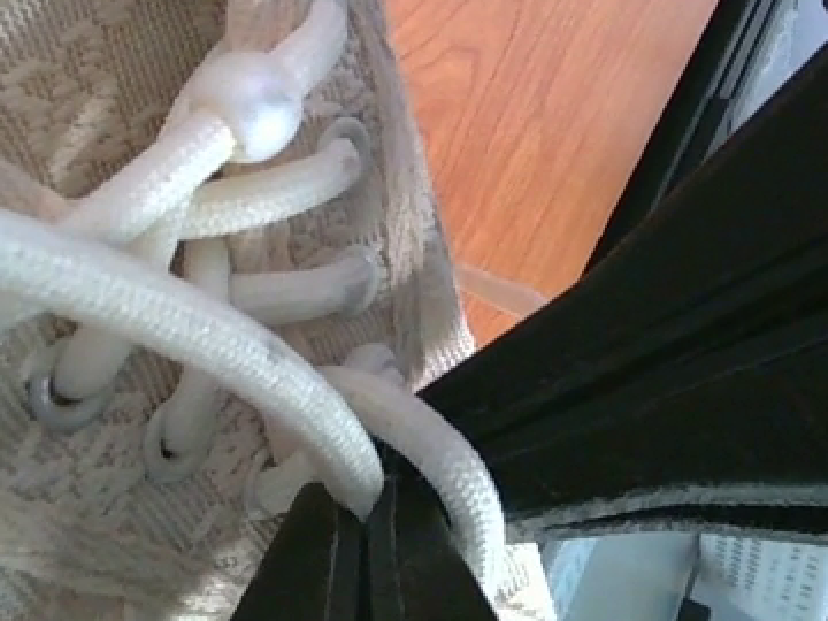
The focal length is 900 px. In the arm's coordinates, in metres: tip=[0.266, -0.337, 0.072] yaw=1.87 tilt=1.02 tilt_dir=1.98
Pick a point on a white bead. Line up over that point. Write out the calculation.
White bead: at (242, 88)
Where the gripper would land: (270, 498)
Error right in the image ≈ -0.010 m
Error up in the image ≈ 0.049 m
Image right, in the arm's axes = (cos(yaw), sin(yaw)) = (cos(1.87), sin(1.87)) = (-0.295, 0.956)
Image up, in the arm's axes = (-sin(yaw), cos(yaw)) = (-0.956, -0.295)
Move = error right · image right + error up · image up = -0.010 · (-0.295, 0.956) + 0.049 · (-0.956, -0.295) = (-0.044, -0.024) m
Target = tip + move = (0.266, -0.337) + (-0.044, -0.024) = (0.222, -0.361) m
Length of the move = √((-0.044)² + (-0.024)²) = 0.050 m
Lined up already (within 0.02 m)? 0.050 ≥ 0.02, so no
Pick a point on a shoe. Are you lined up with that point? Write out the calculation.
Shoe: at (37, 249)
Where the gripper would land: (270, 498)
Error right in the image ≈ -0.031 m
Error up in the image ≈ 0.042 m
Image right, in the arm's axes = (cos(yaw), sin(yaw)) = (cos(1.87), sin(1.87)) = (-0.295, 0.956)
Image up, in the arm's axes = (-sin(yaw), cos(yaw)) = (-0.956, -0.295)
Move = error right · image right + error up · image up = -0.031 · (-0.295, 0.956) + 0.042 · (-0.956, -0.295) = (-0.031, -0.042) m
Target = tip + move = (0.266, -0.337) + (-0.031, -0.042) = (0.235, -0.379) m
Length of the move = √((-0.031)² + (-0.042)²) = 0.052 m
Lined up (within 0.02 m)? 0.052 ≥ 0.02, so no
